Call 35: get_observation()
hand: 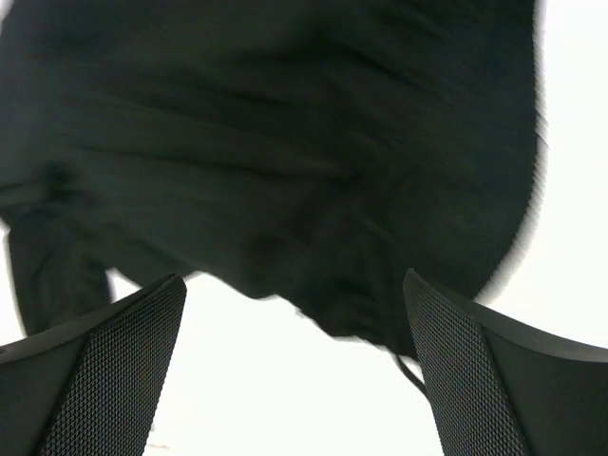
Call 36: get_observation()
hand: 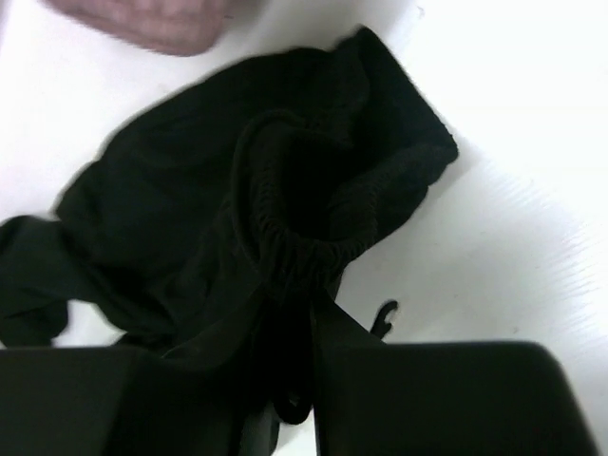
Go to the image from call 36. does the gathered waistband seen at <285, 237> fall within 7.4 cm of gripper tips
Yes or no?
yes
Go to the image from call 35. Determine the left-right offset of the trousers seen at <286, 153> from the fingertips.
left: 0.7 cm
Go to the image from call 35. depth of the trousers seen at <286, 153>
25.0 cm
